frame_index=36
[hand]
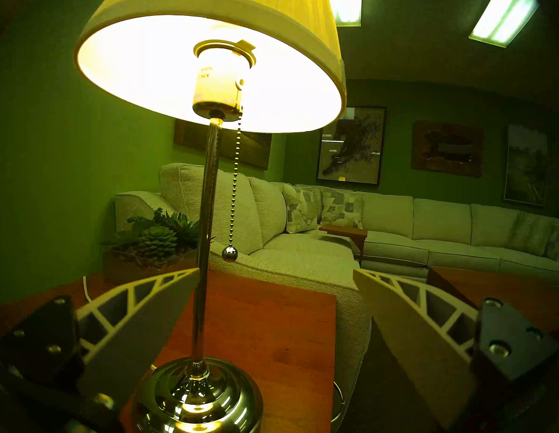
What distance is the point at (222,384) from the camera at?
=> 0.8 ft
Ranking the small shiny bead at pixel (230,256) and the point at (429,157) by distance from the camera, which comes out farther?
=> the point at (429,157)
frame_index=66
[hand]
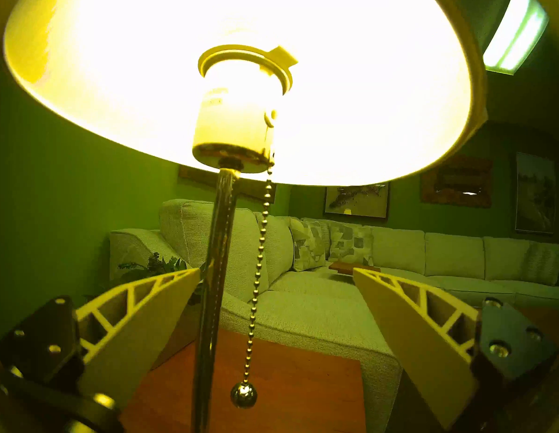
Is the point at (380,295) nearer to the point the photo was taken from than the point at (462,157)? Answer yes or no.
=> yes
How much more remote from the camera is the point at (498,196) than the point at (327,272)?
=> 1.4 ft
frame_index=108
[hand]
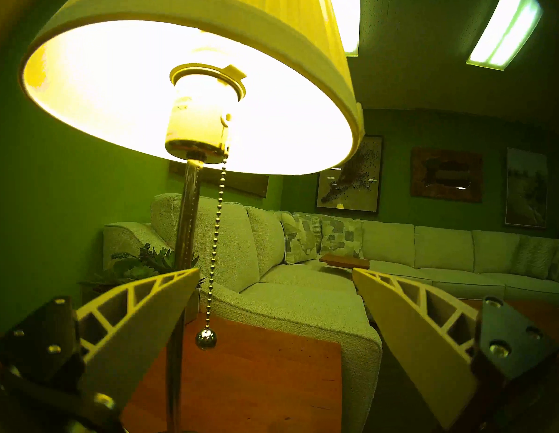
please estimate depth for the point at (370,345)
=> 1.7 ft
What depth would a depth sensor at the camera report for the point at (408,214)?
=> 8.7 ft
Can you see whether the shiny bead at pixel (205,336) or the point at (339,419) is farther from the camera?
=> the point at (339,419)
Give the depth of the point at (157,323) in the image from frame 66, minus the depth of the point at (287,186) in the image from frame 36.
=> -6.3 ft
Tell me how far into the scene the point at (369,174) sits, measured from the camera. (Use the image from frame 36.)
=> 9.0 ft
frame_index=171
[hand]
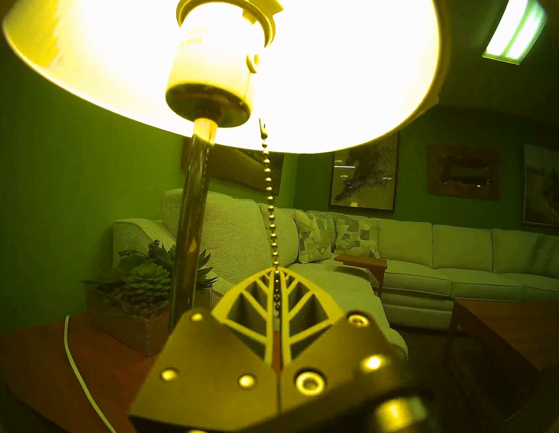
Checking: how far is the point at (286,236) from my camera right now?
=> 5.5 ft
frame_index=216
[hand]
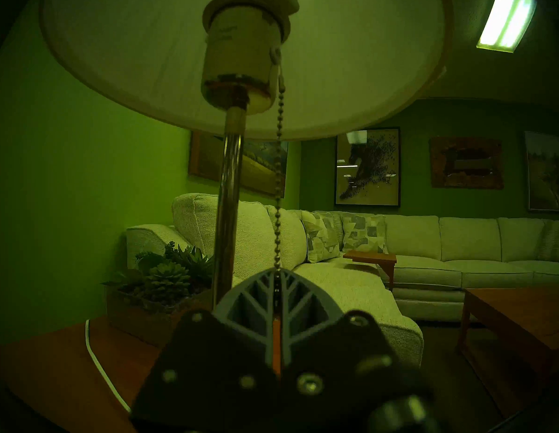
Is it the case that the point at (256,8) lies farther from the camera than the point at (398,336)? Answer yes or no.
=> no
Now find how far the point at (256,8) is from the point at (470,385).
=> 5.4 ft
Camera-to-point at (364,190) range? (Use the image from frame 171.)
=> 8.9 ft
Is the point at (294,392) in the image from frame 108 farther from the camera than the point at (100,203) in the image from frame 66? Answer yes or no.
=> no
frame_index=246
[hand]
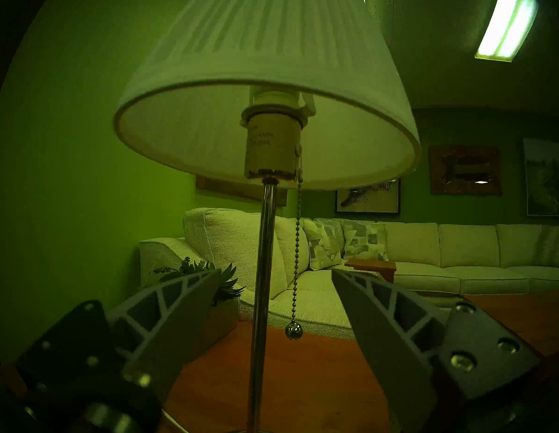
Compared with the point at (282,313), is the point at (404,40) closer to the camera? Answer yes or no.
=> no
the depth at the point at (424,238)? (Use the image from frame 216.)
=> 7.3 ft
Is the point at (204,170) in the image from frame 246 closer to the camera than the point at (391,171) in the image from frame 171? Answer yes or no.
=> yes
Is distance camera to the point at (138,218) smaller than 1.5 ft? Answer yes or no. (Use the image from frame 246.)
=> no
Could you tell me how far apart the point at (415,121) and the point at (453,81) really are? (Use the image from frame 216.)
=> 2.0 ft
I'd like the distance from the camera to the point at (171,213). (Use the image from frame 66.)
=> 2.6 ft
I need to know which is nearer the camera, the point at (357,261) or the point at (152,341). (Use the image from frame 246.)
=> the point at (152,341)
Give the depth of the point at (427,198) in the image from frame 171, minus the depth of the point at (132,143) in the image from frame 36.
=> 5.4 ft
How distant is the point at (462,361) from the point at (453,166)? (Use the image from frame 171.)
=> 7.0 ft
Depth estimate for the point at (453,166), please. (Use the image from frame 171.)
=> 7.9 ft
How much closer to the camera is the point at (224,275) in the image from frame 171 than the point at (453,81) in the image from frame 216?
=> 4.2 ft
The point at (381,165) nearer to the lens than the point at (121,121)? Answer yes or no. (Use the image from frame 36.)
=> no
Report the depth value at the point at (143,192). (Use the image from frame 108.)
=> 3.1 ft
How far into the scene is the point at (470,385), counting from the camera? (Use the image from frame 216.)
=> 3.0 ft
